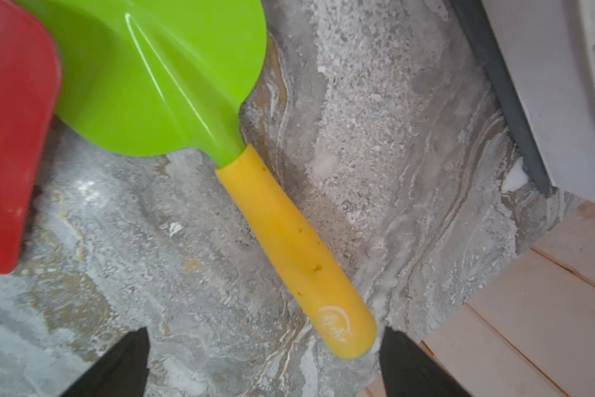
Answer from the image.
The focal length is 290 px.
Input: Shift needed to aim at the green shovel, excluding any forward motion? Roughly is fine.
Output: left 4 centimetres, then up 8 centimetres
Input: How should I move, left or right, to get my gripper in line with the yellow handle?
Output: right
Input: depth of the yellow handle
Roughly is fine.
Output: 11 centimetres
